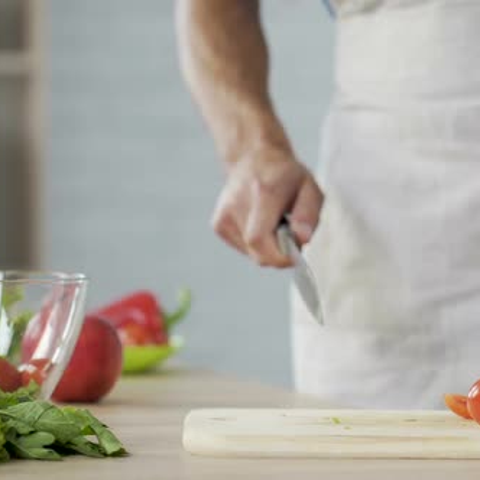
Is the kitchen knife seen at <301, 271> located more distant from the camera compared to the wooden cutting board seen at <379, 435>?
Yes

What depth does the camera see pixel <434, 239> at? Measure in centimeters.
Relative to the camera, pixel <434, 239> sits at a depth of 229.5 cm.

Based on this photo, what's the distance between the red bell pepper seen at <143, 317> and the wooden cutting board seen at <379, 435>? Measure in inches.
The actual distance between the red bell pepper seen at <143, 317> and the wooden cutting board seen at <379, 435> is close to 33.1 in.

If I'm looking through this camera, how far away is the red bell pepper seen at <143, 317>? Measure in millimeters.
The red bell pepper seen at <143, 317> has a depth from the camera of 2382 mm.

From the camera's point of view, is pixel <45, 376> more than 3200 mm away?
No

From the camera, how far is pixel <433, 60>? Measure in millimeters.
Pixel <433, 60> has a depth from the camera of 2293 mm.

